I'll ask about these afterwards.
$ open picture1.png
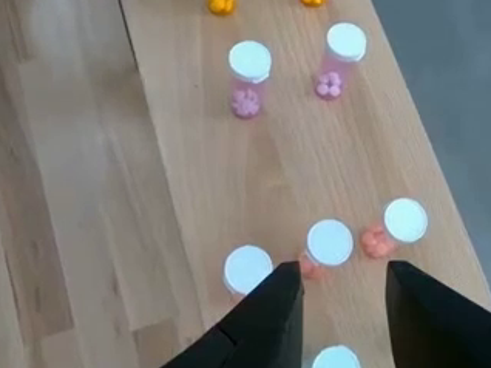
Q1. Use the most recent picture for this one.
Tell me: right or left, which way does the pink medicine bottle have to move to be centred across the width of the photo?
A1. left

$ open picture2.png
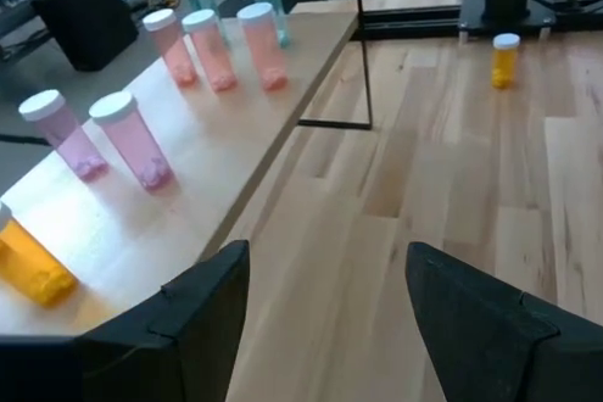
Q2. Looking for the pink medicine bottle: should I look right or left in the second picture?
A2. left

